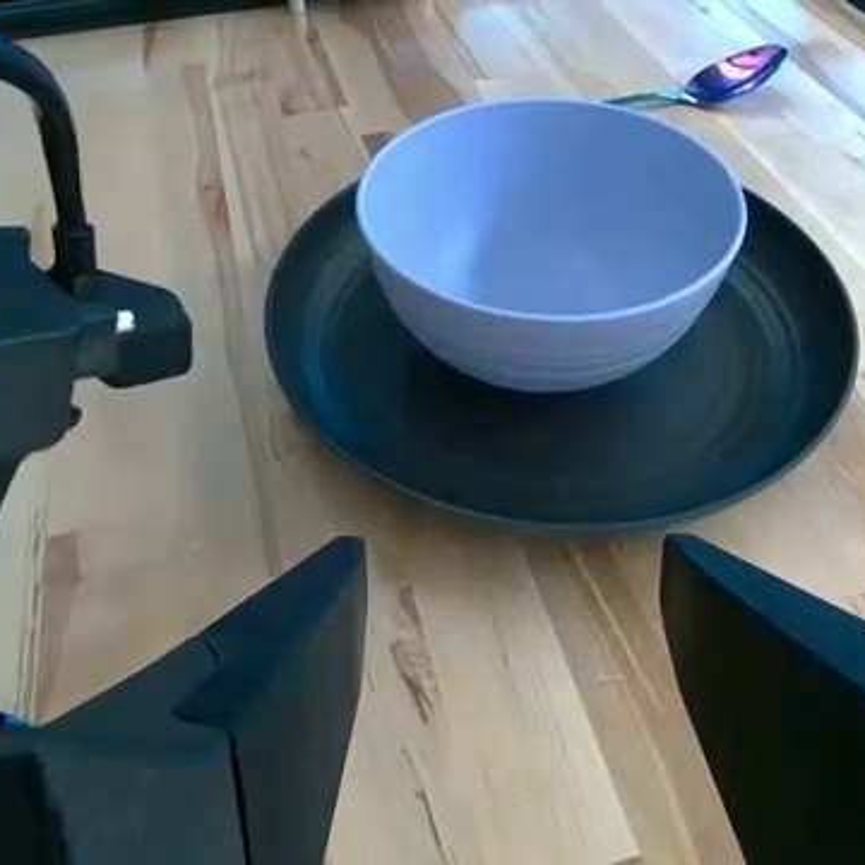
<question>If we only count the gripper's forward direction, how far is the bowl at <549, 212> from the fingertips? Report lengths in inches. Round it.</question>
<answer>12 in from the fingertips.</answer>
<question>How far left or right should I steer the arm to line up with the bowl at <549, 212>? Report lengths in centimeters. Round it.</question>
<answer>About 4 cm right.</answer>
